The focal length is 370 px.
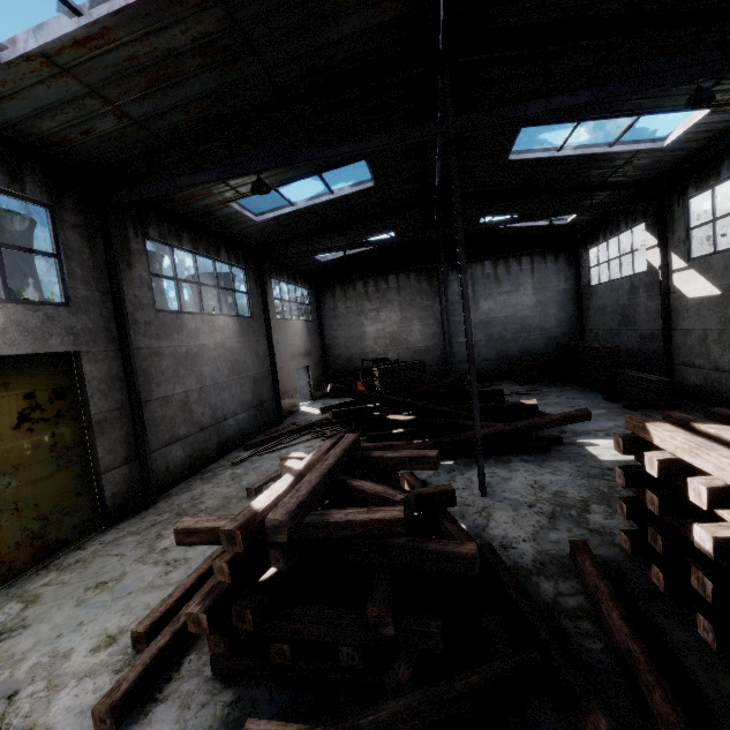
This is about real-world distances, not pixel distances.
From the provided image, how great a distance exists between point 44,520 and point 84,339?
3615mm

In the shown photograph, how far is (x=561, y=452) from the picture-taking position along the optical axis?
9.48m

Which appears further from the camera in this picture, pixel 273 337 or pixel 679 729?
pixel 273 337

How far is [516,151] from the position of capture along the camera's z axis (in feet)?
37.7

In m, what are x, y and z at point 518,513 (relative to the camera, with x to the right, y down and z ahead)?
(2.80, 2.72, 6.73)

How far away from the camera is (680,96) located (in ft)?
28.0

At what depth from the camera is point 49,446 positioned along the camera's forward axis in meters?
7.18

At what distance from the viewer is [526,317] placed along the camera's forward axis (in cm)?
2226

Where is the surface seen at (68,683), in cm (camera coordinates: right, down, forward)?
(-336, 361, 417)

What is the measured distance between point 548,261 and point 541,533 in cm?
1968

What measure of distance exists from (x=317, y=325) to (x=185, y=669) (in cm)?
2098

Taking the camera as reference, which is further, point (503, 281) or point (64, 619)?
point (503, 281)

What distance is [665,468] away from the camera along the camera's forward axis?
13.5ft

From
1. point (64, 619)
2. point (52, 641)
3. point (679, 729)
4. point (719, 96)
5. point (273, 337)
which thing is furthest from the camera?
point (273, 337)

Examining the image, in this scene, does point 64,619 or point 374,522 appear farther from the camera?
point 64,619

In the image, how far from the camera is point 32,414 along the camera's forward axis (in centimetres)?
695

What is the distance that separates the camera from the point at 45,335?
711 centimetres

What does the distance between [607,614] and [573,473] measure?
4.64m

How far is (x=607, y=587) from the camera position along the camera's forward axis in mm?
4367

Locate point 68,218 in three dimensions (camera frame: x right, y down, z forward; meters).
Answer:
(-6.28, -3.10, 7.82)

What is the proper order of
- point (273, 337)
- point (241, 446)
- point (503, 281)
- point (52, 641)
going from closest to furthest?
point (52, 641) → point (241, 446) → point (273, 337) → point (503, 281)

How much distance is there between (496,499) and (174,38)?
31.4 ft

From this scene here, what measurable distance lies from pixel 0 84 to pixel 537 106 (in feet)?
29.2
